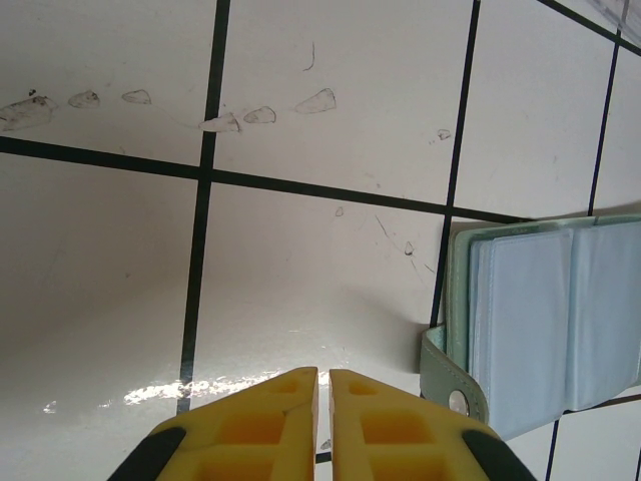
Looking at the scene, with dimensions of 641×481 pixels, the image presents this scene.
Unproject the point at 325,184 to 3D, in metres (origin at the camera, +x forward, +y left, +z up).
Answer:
(0.138, -0.002, 0.020)

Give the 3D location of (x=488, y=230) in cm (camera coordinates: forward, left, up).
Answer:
(17.2, -7.4, 0.5)

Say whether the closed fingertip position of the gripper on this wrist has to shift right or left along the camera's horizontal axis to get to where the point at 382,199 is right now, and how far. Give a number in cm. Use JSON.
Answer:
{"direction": "right", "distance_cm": 2.3}

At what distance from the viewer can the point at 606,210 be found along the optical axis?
217mm

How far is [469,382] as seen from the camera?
0.13 m

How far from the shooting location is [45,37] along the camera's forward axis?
99 mm

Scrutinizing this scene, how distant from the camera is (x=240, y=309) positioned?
13.0 centimetres

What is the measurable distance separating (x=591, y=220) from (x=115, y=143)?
22.1 centimetres

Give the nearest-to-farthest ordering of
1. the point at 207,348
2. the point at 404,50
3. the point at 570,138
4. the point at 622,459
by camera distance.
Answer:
the point at 207,348 → the point at 404,50 → the point at 570,138 → the point at 622,459

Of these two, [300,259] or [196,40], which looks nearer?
[196,40]

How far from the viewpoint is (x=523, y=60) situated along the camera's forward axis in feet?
0.57

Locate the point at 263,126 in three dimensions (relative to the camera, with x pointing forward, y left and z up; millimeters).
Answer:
(127, 17, 37)

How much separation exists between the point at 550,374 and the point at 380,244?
4.77 inches

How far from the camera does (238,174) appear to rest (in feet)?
0.41

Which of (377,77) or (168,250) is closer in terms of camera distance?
(168,250)

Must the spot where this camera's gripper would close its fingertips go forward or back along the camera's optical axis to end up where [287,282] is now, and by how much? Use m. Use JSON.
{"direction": "forward", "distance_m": 0.042}

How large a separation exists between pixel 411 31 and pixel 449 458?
14.4 cm

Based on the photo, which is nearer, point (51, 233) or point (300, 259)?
point (51, 233)

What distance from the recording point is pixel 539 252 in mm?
180

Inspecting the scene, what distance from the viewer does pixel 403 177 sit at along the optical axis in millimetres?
153

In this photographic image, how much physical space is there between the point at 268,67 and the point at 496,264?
4.76 inches

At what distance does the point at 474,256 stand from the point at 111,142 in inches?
5.47

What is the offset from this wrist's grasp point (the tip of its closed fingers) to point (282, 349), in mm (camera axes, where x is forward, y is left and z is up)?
(45, 14, -3)

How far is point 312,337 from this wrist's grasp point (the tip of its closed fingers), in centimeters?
4.9

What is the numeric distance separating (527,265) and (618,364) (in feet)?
0.36

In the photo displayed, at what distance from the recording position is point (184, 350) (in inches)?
4.86

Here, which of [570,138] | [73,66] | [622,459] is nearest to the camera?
[73,66]
